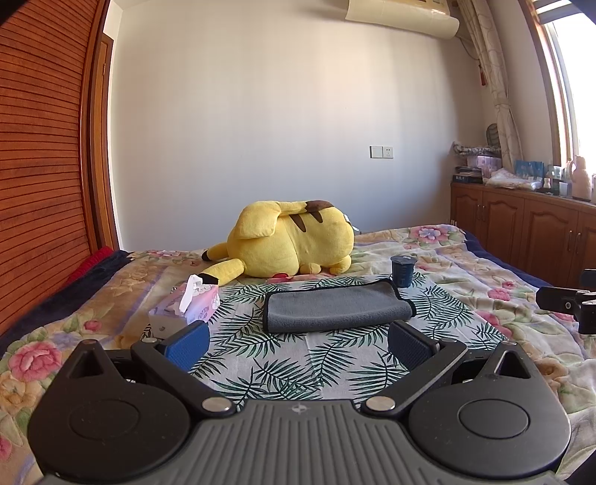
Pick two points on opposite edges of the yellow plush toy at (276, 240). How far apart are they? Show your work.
Physical size ~ 21.5 cm
Opposite edges: (273, 201), (279, 272)
Apparent size = sqrt((279 - 273)**2 + (272 - 201)**2) = 71 px
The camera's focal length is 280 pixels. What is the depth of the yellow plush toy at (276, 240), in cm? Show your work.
Distance from the camera = focal length * physical size / apparent size = 280 * 21.5 / 71 = 84.8 cm
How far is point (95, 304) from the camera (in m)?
0.56
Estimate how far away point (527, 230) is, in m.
1.14
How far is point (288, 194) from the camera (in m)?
1.82
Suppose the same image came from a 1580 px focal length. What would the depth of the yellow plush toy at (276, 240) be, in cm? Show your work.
Distance from the camera = focal length * physical size / apparent size = 1580 * 21.5 / 71 = 478.5 cm
